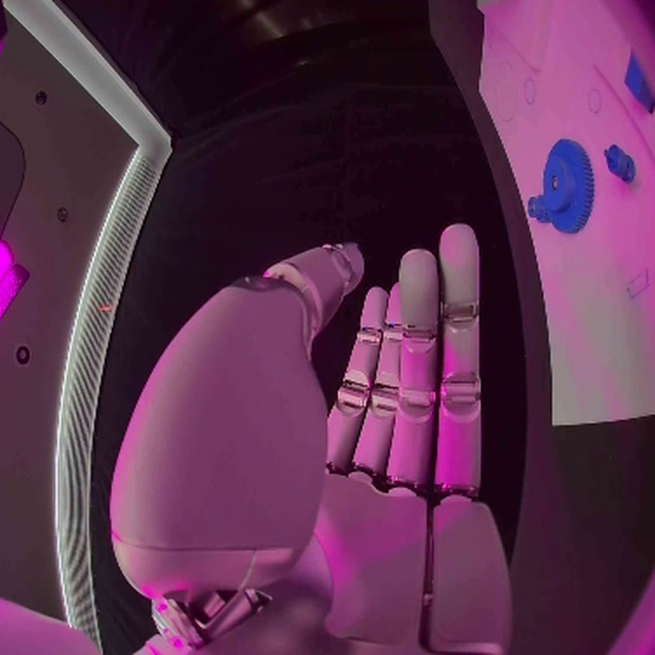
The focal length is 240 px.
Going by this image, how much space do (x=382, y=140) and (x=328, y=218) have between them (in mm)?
364

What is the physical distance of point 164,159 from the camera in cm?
118.2

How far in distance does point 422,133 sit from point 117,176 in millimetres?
1572

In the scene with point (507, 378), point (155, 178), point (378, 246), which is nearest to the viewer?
point (507, 378)

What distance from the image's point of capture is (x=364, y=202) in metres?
0.778

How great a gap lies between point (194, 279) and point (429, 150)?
3.312 ft

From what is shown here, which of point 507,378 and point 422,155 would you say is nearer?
point 507,378

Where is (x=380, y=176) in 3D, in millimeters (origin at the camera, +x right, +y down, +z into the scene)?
(197, -431, 790)

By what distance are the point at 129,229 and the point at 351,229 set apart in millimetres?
1245

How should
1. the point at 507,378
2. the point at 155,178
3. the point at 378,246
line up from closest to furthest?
1. the point at 507,378
2. the point at 378,246
3. the point at 155,178

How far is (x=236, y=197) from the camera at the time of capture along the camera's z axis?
3.023 feet

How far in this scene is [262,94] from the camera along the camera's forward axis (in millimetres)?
1075

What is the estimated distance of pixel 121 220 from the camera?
0.983 metres

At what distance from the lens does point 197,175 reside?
103.7cm

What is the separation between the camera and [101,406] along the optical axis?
0.850m

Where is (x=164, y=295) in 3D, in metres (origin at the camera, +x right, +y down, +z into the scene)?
(-0.712, -0.120, 0.893)

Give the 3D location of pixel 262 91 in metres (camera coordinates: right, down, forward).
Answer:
(-0.342, -1.087, 1.083)

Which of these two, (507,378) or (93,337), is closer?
(507,378)

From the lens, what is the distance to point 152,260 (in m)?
0.973

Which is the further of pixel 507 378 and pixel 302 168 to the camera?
pixel 302 168

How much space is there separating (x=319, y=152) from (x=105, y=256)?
1.191m

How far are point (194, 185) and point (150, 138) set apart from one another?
539 mm

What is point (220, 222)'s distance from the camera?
0.908 meters
